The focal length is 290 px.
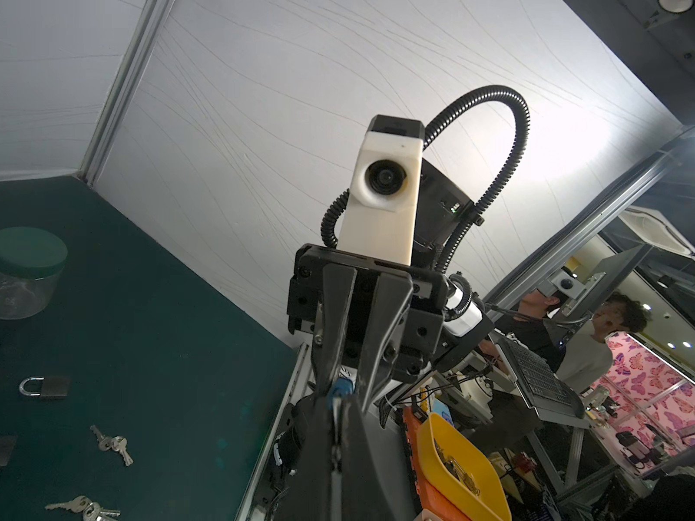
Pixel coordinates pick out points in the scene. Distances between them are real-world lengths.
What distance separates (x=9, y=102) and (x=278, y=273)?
60.8cm

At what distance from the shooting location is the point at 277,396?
662mm

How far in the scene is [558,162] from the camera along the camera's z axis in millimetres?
657

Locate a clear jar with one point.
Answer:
(21, 272)

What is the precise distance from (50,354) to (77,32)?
0.56m

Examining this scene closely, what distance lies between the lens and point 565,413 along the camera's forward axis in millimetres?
762

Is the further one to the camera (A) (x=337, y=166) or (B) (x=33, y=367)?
(A) (x=337, y=166)

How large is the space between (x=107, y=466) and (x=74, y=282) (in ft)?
1.04

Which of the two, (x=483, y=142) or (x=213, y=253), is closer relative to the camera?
(x=483, y=142)

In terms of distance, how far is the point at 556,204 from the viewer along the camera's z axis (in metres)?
0.69

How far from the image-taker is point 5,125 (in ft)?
1.68

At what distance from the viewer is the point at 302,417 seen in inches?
19.48

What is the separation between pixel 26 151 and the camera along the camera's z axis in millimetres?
577

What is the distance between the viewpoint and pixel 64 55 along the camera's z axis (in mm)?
521

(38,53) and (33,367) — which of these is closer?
(33,367)

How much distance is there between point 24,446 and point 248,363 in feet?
1.19

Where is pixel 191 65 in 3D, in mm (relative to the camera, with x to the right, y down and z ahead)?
(-371, -433, 656)

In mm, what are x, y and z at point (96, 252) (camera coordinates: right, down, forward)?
(-535, -16, 590)
